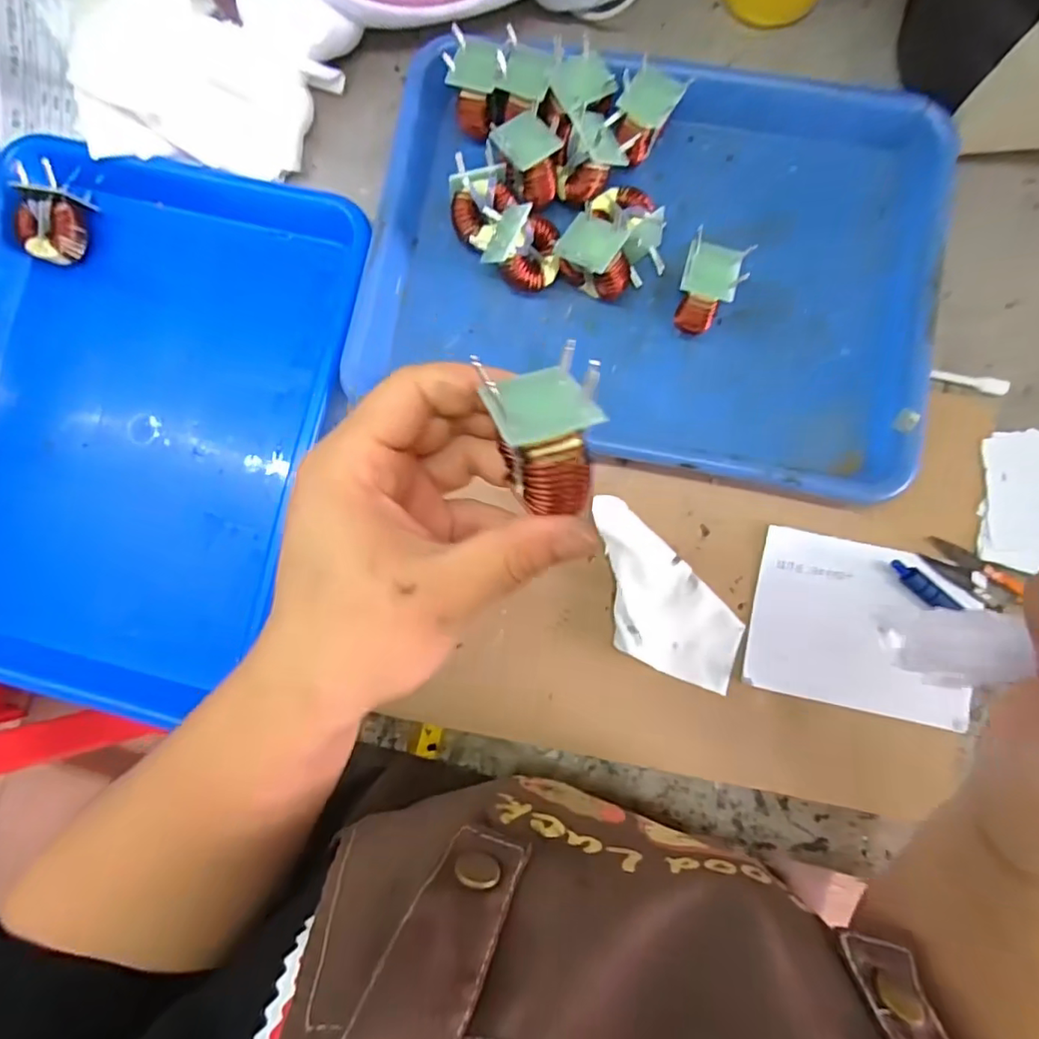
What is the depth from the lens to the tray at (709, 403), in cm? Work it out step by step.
Edges: (379, 204), (934, 310)
Real size across the line of sight ≈ 33.5 cm
Size in pixels = √((934 - 379)² + (310 - 204)²) = 565 px
Focal length ≈ 580 px
Distance from the camera = focal length × real size / size in pixels = 580 × 33.5 / 565 = 34.4 cm
